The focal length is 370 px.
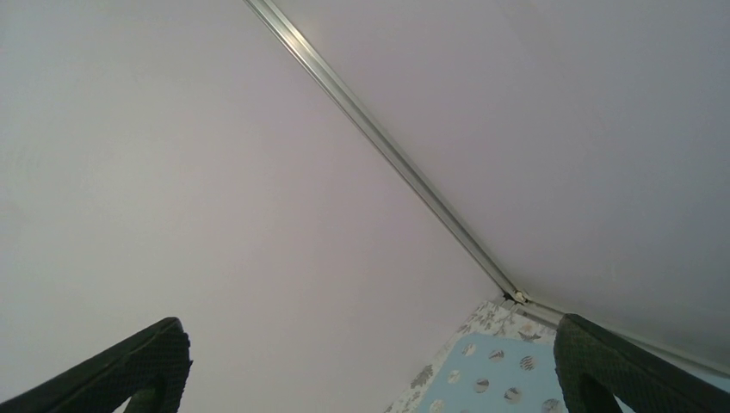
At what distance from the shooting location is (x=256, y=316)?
0.65 metres

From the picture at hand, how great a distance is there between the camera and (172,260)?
61.2 cm

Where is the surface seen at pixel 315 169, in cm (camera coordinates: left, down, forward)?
(9.3, -7.2, 67.1)

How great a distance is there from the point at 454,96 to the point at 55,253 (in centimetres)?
63.6

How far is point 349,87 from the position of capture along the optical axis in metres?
0.65

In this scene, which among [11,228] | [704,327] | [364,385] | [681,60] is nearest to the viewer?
[681,60]

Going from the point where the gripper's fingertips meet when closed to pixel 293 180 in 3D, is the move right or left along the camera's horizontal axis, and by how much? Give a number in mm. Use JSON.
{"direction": "left", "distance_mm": 132}

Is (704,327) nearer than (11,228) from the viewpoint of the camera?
Yes

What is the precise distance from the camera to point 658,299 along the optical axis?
16.20 inches

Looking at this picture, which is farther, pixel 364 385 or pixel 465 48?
pixel 364 385

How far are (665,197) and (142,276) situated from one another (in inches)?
27.37

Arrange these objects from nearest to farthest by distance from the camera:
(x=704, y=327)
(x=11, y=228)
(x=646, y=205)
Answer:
(x=646, y=205) < (x=704, y=327) < (x=11, y=228)

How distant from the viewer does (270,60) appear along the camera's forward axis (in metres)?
0.65

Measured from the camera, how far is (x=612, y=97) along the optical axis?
27.8cm

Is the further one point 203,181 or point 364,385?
point 364,385

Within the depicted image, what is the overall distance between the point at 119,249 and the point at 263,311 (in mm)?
254

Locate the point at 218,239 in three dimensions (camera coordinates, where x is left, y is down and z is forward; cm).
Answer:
(25.4, 5.1, 63.0)

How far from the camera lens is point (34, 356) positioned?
56.7 cm

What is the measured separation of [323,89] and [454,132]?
0.29 meters

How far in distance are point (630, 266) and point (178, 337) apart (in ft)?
1.54

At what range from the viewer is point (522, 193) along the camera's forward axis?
18.56 inches

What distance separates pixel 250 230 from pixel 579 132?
1.686ft

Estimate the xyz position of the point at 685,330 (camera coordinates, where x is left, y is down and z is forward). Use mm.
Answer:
(-358, 136, 410)

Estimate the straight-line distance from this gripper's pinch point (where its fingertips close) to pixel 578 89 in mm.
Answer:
293

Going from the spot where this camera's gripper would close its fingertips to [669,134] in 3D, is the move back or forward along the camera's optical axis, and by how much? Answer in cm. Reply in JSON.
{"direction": "forward", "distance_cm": 17.0}

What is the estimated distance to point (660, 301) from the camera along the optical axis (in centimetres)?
41.1

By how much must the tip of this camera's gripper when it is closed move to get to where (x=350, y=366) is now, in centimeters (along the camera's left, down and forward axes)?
(3.2, 25.9, 59.7)
